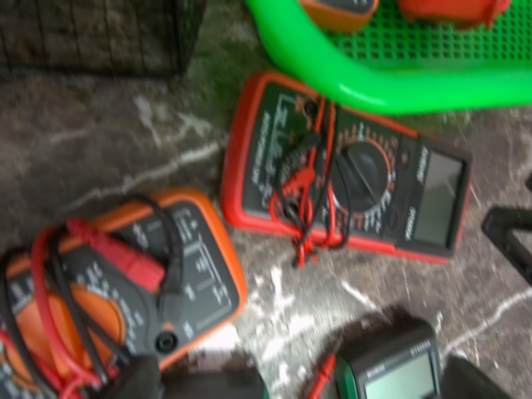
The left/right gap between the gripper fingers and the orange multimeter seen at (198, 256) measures 5.2 cm left.
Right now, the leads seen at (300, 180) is 9.0 cm from the gripper tips.
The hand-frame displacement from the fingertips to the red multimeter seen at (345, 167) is 2.8 cm right, 2.2 cm up and 11.3 cm forward.
